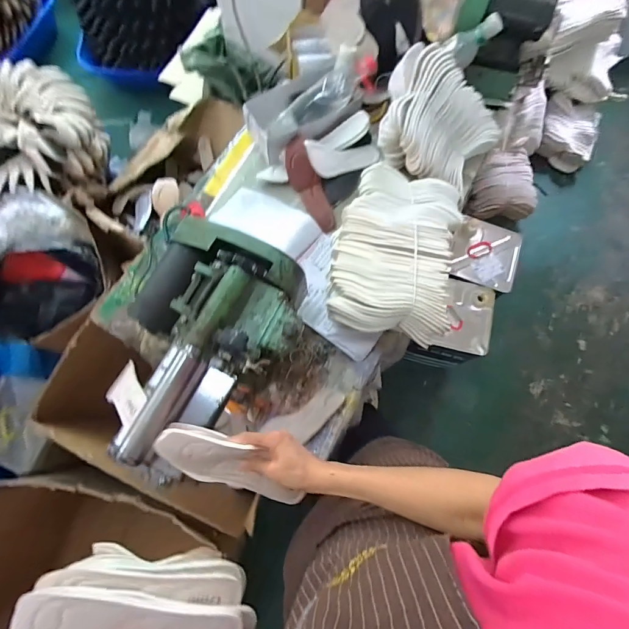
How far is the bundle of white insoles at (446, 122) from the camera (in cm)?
82.6
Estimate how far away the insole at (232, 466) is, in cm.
48.7
